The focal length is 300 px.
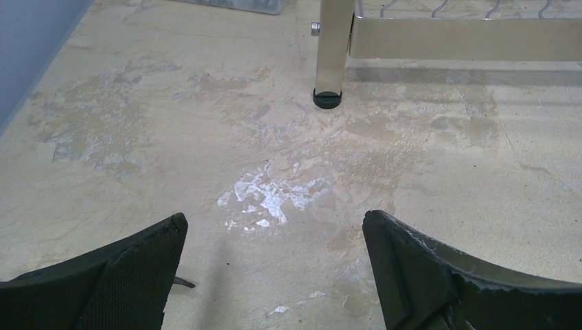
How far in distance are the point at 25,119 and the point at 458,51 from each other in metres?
0.335

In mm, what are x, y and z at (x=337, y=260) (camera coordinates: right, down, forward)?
(26, 56, 180)

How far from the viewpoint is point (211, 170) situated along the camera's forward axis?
213mm

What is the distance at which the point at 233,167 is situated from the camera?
21.3 cm

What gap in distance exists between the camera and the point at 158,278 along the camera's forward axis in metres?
0.117

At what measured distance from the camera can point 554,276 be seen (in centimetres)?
17.2

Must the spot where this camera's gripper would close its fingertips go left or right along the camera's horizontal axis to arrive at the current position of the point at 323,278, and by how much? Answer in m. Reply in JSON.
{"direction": "right", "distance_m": 0.024}

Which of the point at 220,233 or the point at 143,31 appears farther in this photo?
the point at 143,31

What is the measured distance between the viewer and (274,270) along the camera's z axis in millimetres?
178

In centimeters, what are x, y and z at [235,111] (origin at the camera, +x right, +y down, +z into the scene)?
(-4.8, -4.6, 23.9)

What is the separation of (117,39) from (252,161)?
0.659ft

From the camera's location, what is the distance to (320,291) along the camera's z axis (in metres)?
0.171

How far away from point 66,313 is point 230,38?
26.7 cm

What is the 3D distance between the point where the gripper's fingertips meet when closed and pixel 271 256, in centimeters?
4.5

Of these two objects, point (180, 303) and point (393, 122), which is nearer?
point (180, 303)

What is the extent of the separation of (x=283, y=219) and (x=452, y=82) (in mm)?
185

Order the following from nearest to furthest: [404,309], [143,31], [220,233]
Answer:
1. [404,309]
2. [220,233]
3. [143,31]

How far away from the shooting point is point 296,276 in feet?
0.576

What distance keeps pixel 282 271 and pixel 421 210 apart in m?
0.098

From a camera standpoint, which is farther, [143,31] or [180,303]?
[143,31]

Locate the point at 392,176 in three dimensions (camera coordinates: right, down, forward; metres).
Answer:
(0.068, 0.006, 0.207)

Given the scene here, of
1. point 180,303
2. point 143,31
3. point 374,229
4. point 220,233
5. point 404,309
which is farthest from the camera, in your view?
point 143,31

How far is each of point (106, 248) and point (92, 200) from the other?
0.431ft

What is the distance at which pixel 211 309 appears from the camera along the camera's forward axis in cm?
16.8

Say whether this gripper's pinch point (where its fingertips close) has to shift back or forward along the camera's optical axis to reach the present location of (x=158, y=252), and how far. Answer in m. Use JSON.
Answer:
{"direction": "back", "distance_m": 0.031}

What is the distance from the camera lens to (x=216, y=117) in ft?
0.773

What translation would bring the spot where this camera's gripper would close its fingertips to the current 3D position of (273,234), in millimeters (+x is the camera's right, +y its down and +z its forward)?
(-6, 18, 40)
